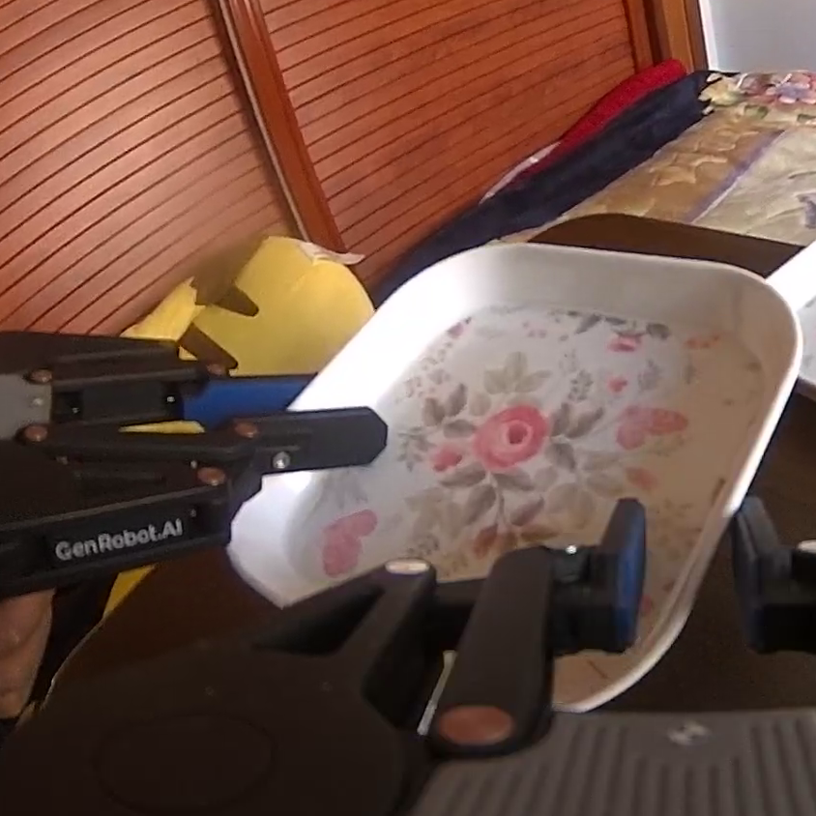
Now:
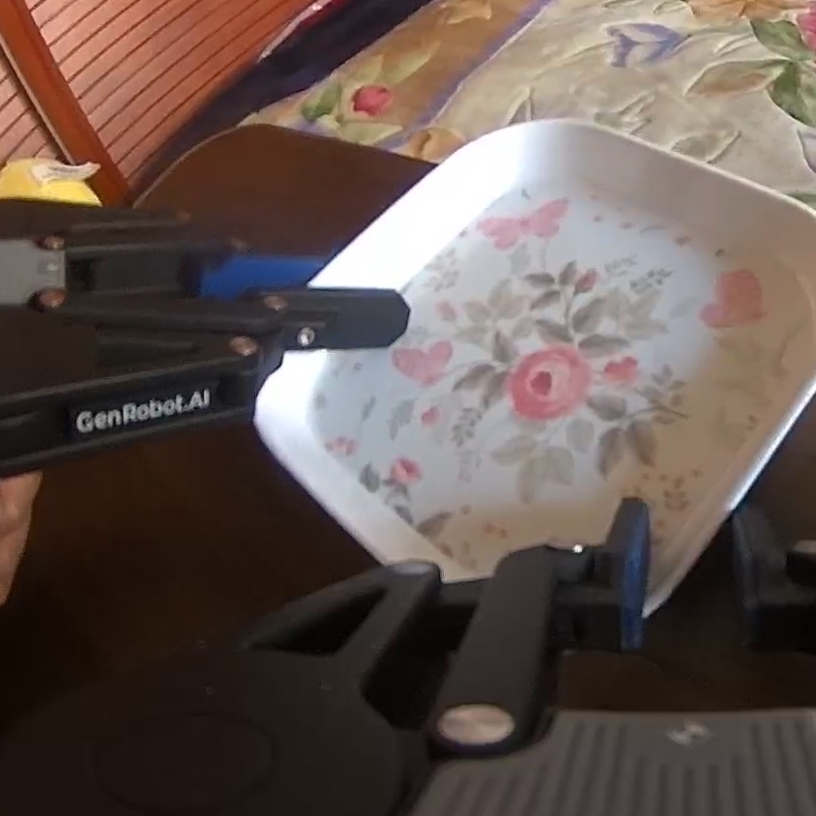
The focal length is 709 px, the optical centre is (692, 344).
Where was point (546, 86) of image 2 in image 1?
hidden
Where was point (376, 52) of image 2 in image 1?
[599, 202]
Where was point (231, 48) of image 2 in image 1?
[461, 184]
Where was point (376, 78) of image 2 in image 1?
hidden
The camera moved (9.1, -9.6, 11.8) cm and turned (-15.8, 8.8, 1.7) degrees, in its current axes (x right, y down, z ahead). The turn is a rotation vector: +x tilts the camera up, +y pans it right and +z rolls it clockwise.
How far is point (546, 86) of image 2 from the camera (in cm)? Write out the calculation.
Match in image 1: hidden, so can't triangulate
Depth ≈ 70.0 cm
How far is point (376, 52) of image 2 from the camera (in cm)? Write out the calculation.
Match in image 1: (599, 202)
Lens distortion: too large to triangulate
Depth ≈ 70.8 cm
